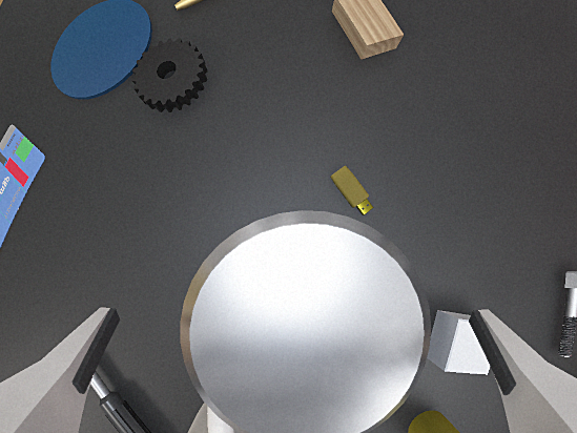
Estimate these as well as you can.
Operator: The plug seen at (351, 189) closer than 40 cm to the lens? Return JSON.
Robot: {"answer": true}
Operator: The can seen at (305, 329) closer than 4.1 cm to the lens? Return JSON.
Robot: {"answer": false}
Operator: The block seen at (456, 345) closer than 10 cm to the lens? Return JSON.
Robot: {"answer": false}
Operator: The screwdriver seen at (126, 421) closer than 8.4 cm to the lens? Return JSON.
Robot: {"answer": false}
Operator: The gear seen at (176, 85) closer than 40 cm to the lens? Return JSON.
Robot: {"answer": true}
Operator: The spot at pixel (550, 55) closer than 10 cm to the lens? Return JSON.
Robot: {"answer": false}
